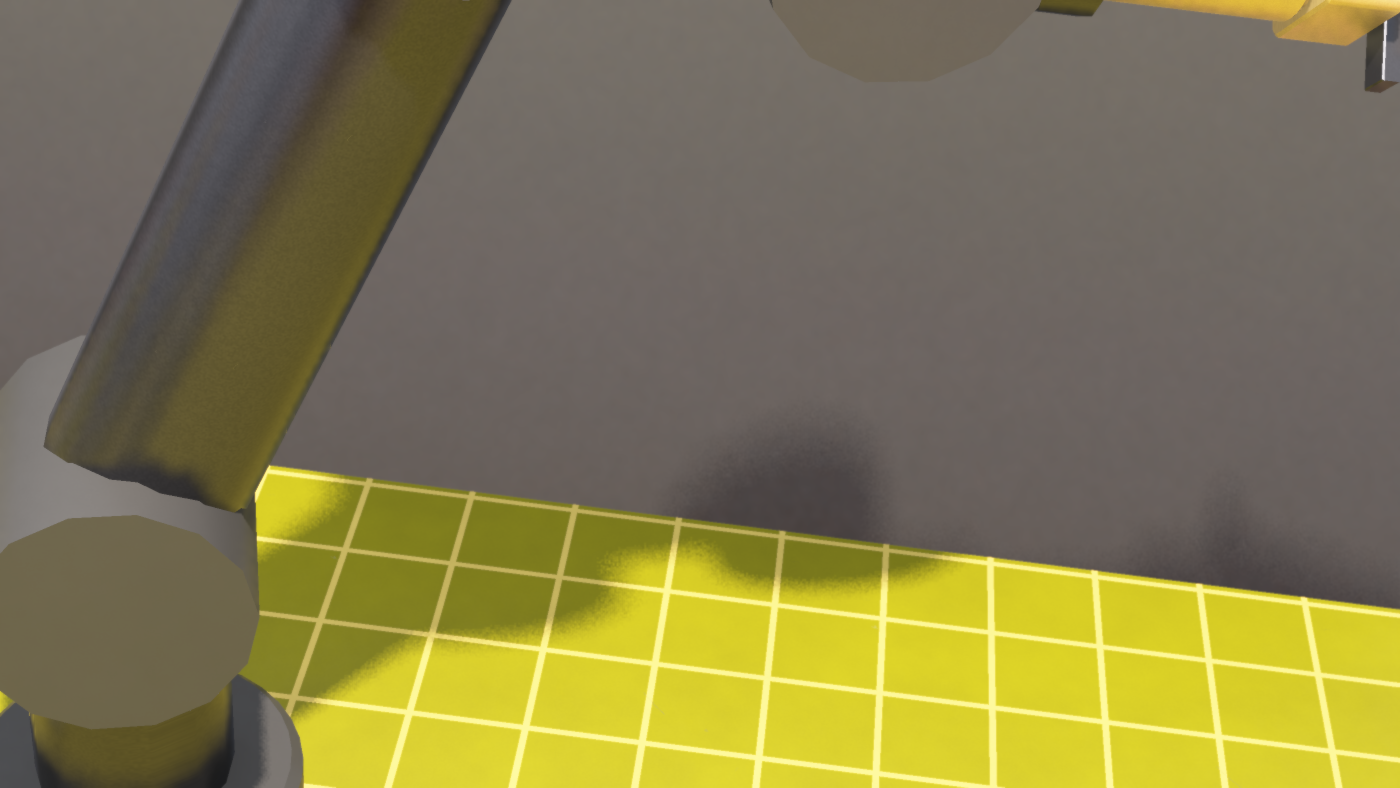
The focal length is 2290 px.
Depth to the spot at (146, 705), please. around 72.8 centimetres
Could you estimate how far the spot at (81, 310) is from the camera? around 118.9 centimetres
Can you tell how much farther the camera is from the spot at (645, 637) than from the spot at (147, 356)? around 25.6 centimetres
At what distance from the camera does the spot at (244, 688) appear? around 83.8 centimetres
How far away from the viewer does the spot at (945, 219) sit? around 110.9 centimetres
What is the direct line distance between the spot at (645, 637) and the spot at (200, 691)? around 24.6 centimetres
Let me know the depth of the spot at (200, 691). around 72.8 centimetres
